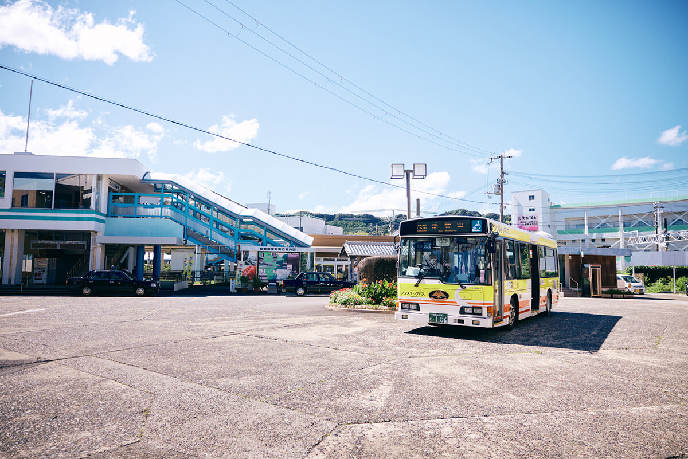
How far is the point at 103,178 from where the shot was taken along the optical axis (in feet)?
102

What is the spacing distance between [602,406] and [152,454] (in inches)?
208

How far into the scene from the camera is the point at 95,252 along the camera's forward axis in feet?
98.7

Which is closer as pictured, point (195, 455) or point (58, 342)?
point (195, 455)

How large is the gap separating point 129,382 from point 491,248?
8145 millimetres

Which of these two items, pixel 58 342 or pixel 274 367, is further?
pixel 58 342

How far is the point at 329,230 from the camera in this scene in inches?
3105

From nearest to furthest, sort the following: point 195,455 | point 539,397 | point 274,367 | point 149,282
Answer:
point 195,455 < point 539,397 < point 274,367 < point 149,282

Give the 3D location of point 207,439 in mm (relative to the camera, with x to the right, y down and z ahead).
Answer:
(-1379, 2122, 4277)

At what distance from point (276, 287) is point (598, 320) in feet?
62.7

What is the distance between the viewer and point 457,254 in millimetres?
10695

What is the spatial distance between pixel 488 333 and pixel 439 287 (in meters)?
2.18

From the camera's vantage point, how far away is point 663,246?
53.2 metres

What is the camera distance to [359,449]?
4070 mm

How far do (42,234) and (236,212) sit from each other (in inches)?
544

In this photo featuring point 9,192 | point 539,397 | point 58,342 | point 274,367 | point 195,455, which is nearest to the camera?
point 195,455

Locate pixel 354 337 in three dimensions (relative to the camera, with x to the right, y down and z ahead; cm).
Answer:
(24, 262, 1030)

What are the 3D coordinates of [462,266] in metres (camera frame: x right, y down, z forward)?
(2.94, 0.93, 10.55)

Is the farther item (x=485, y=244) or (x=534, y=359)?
(x=485, y=244)

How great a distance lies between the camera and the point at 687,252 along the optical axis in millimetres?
42469

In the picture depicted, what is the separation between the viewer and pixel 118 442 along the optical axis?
13.8 feet

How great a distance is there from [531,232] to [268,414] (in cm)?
1171

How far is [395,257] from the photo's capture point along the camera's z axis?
1736 centimetres
